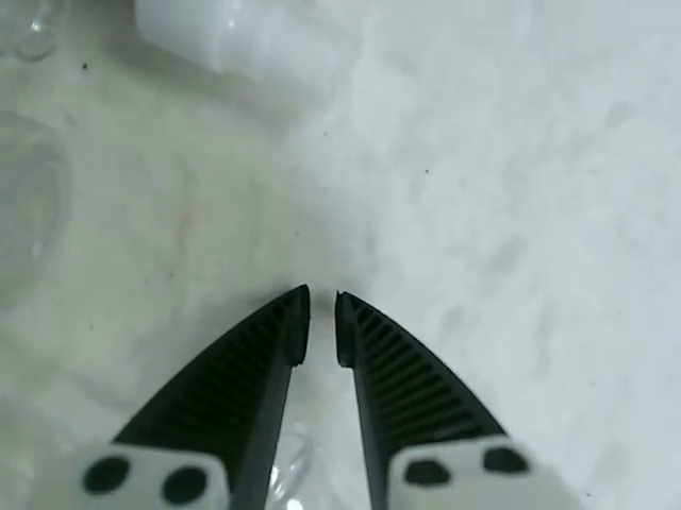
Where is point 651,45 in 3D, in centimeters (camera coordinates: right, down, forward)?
(9.1, -6.4, 14.6)

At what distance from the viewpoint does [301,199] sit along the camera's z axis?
0.454 ft

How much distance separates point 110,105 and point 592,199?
0.466 ft

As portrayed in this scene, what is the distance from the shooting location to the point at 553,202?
0.148m

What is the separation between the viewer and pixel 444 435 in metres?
0.085

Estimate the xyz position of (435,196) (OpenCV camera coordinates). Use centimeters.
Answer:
(2.5, -1.8, 14.3)

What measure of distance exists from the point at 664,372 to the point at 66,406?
0.186m

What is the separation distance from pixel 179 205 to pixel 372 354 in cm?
6.9

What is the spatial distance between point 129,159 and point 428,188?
84 mm

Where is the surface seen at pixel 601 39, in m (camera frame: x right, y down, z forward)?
(0.074, -0.064, 0.144)

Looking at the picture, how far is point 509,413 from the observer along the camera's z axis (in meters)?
0.154

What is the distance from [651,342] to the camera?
0.157m

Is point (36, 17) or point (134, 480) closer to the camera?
point (134, 480)

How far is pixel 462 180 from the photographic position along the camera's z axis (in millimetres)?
144

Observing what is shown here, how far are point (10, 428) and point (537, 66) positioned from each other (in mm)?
183

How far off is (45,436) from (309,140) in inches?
4.43

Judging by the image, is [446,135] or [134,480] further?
[446,135]

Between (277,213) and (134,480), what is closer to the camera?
(134,480)

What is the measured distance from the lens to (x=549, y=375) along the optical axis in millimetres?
154

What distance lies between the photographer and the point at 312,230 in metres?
0.140

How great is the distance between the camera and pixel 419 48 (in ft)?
0.451
